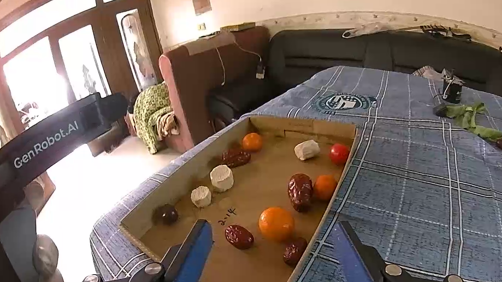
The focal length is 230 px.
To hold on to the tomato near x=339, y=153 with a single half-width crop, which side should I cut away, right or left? Left.
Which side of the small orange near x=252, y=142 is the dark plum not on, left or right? Right.
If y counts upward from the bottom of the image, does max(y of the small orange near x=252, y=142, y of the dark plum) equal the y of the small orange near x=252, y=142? Yes.
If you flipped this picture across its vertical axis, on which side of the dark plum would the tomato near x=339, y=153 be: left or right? Left.
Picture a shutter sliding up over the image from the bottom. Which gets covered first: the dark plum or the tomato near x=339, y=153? The dark plum.
